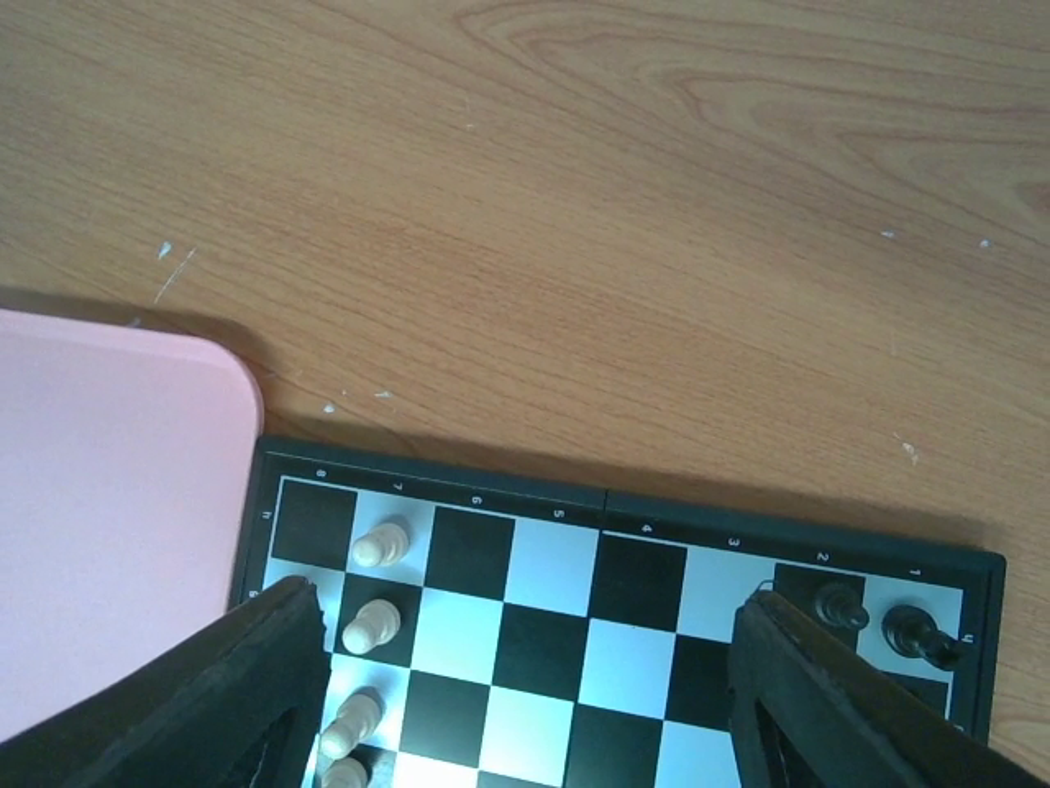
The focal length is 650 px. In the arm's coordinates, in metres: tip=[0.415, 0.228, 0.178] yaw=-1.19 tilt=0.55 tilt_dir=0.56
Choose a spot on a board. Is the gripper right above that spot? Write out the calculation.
Board: pixel (560, 649)
Spot straight below the gripper: (579, 517)
Error right in the picture: about -0.007 m
Error up in the picture: about -0.049 m
Picture right, in the arm's axes = (cos(yaw), sin(yaw)) = (cos(-1.19), sin(-1.19)) = (0.372, -0.928)
Picture up, in the arm's axes = (-sin(yaw), cos(yaw)) = (0.928, 0.372)
Move = error right * picture right + error up * picture up = -0.007 * (0.372, -0.928) + (-0.049) * (0.928, 0.372) = (-0.048, -0.012) m
New position = tip + move = (0.415, 0.228) + (-0.048, -0.012) = (0.367, 0.216) m
Length of the move = sqrt((-0.048)^2 + (-0.012)^2) = 0.049 m
Lined up (within 0.02 m)? 0.049 >= 0.02, so no
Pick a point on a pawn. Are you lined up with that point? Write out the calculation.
Pawn: pixel (378, 623)
Spot straight below the gripper: (579, 517)
Error right in the picture: about -0.072 m
Error up in the picture: about -0.038 m
Picture right, in the arm's axes = (cos(yaw), sin(yaw)) = (cos(-1.19), sin(-1.19)) = (0.372, -0.928)
Picture up, in the arm's axes = (-sin(yaw), cos(yaw)) = (0.928, 0.372)
Move = error right * picture right + error up * picture up = -0.072 * (0.372, -0.928) + (-0.038) * (0.928, 0.372) = (-0.062, 0.053) m
New position = tip + move = (0.415, 0.228) + (-0.062, 0.053) = (0.353, 0.281) m
Length of the move = sqrt((-0.062)^2 + 0.053^2) = 0.082 m
Lined up (within 0.02 m)? 0.082 >= 0.02, so no
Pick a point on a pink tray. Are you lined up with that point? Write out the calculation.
Pink tray: pixel (128, 426)
Spot straight below the gripper: (579, 517)
Error right in the picture: about -0.198 m
Error up in the picture: about 0.034 m
Picture right, in the arm's axes = (cos(yaw), sin(yaw)) = (cos(-1.19), sin(-1.19)) = (0.372, -0.928)
Picture up, in the arm's axes = (-sin(yaw), cos(yaw)) = (0.928, 0.372)
Move = error right * picture right + error up * picture up = -0.198 * (0.372, -0.928) + 0.034 * (0.928, 0.372) = (-0.042, 0.196) m
New position = tip + move = (0.415, 0.228) + (-0.042, 0.196) = (0.373, 0.424) m
Length of the move = sqrt((-0.042)^2 + 0.196^2) = 0.200 m
Lined up (within 0.02 m)? 0.200 >= 0.02, so no
